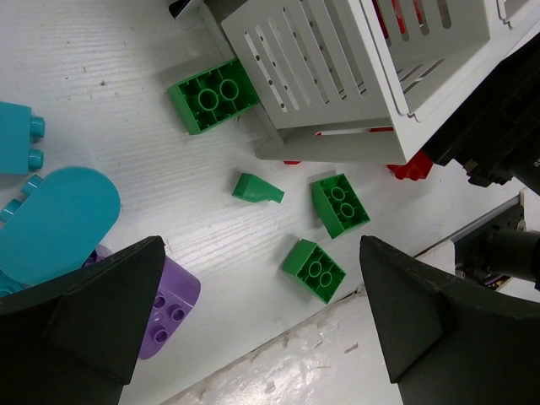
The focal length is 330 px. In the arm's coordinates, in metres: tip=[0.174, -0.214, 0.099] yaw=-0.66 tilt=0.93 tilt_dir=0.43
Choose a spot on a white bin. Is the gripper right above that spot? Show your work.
White bin: at (337, 67)
Where the gripper would land: (192, 219)
Gap right in the image ~ 0.037 m
Gap up in the image ~ 0.079 m
Image right, in the arm's axes = (cos(yaw), sin(yaw)) = (cos(-0.66), sin(-0.66)) = (0.790, -0.613)
Image up, in the arm's axes = (-sin(yaw), cos(yaw)) = (0.613, 0.790)
Move = gap right * image right + gap up * image up = 0.037 * (0.790, -0.613) + 0.079 * (0.613, 0.790) = (0.078, 0.040) m
New position = tip + move = (0.174, -0.214) + (0.078, 0.040) = (0.252, -0.174) m
Distance to move = sqrt(0.078**2 + 0.040**2) = 0.088 m
Lined up (within 0.02 m)? 0.088 >= 0.02, so no
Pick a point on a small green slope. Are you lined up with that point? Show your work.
Small green slope: at (257, 188)
Where the gripper would land: (192, 219)
Gap right in the image ~ 0.043 m
Gap up in the image ~ 0.021 m
Image right, in the arm's axes = (cos(yaw), sin(yaw)) = (cos(-0.66), sin(-0.66)) = (0.790, -0.613)
Image up, in the arm's axes = (-sin(yaw), cos(yaw)) = (0.613, 0.790)
Move = gap right * image right + gap up * image up = 0.043 * (0.790, -0.613) + 0.021 * (0.613, 0.790) = (0.047, -0.010) m
New position = tip + move = (0.174, -0.214) + (0.047, -0.010) = (0.221, -0.224) m
Distance to move = sqrt(0.047**2 + (-0.010)**2) = 0.048 m
Lined up (within 0.02 m)? 0.048 >= 0.02, so no
